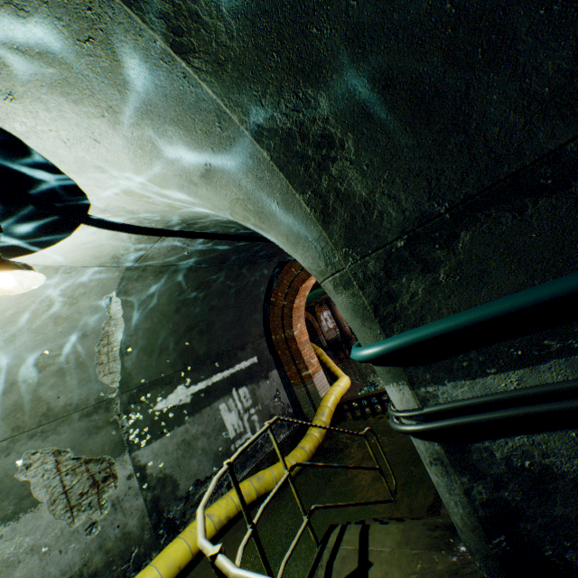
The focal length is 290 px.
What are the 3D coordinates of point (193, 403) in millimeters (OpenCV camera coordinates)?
(-1936, 2321, 5871)

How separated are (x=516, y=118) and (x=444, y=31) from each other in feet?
1.69

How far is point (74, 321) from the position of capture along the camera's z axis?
13.5 ft

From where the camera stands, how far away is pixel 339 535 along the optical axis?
2.85 m

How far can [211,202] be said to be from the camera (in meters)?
2.30

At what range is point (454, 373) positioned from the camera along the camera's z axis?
1.83 meters

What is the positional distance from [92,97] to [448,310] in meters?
2.43

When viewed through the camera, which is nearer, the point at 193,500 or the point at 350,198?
the point at 350,198

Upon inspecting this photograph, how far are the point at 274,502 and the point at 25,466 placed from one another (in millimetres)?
4008

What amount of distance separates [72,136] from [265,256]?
448 centimetres

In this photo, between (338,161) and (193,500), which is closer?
(338,161)

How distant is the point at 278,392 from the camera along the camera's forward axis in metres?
7.88

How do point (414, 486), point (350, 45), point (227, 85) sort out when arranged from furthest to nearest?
point (414, 486)
point (227, 85)
point (350, 45)

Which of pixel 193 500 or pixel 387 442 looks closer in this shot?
pixel 193 500

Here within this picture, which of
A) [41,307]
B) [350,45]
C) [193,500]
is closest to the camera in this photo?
[350,45]

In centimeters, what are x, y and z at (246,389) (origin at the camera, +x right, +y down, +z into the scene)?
(-105, 246, 705)

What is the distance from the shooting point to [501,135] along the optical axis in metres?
1.41

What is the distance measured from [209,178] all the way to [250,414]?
20.1ft

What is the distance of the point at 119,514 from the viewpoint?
14.0 feet

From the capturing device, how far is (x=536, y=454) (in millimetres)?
1652

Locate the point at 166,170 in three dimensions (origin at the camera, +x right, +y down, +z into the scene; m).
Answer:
(-0.88, -0.85, 2.08)

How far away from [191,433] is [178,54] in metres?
5.89

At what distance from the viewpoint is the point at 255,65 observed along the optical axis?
1.51m
